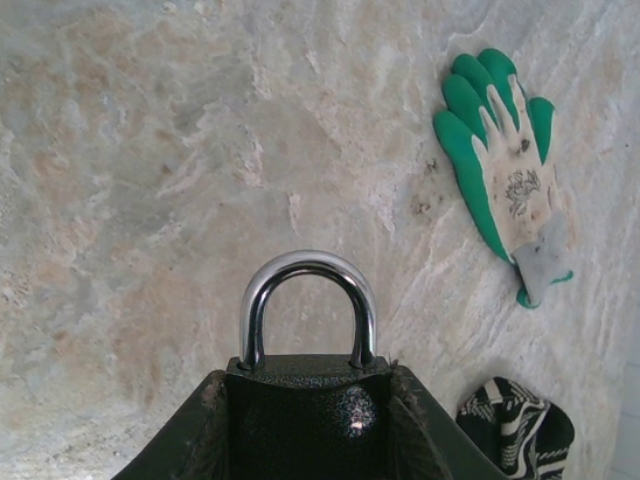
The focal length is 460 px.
Prompt: I'm wondering how far the surface at (231,117) is from the black padlock at (305,444).
[a] 10.2 centimeters [b] 75.8 centimeters [c] 38.9 centimeters [d] 20.0 centimeters
Response: d

Prompt: From the camera, how far is the black padlock at (305,444)?
[a] 22.6 centimeters [b] 36.0 centimeters [c] 14.2 centimeters [d] 8.9 centimeters
Response: d

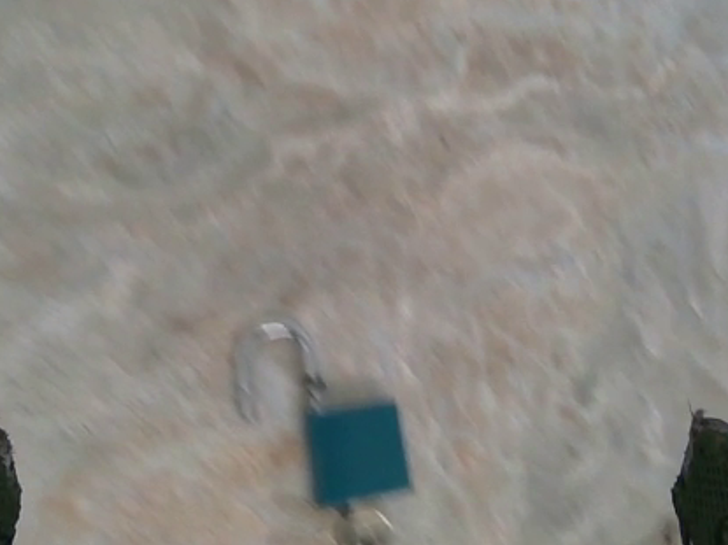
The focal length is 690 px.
Prompt: I'm wondering how far the tiny thin silvery-metal key at (358,531) is from the surface at (695,316).
[a] 10.2 centimeters [b] 21.8 centimeters [c] 4.7 centimeters [d] 46.8 centimeters
Response: b

Prompt: From the camera, how far is the small teal-blue square padlock at (358,452)?
[a] 26.0 centimeters [b] 13.7 centimeters [c] 49.5 centimeters
Response: a

